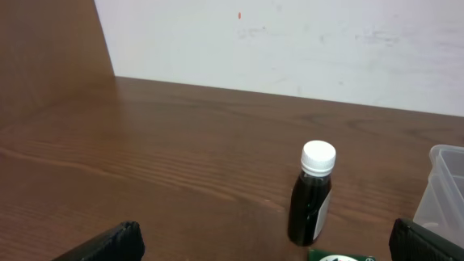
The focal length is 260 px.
1. How wide is the dark bottle seen at <311, 190>, for grasping purposes?
Roughly 34 millimeters
2. Guess how far the dark bottle seen at <311, 190> is from the lens.
Roughly 243 millimeters
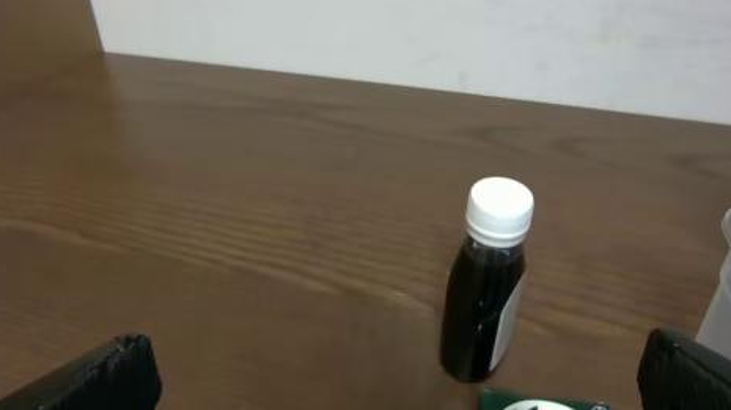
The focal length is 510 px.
3. Guess how far the dark bottle seen at <486, 274> is from the lens.
Roughly 243 millimeters
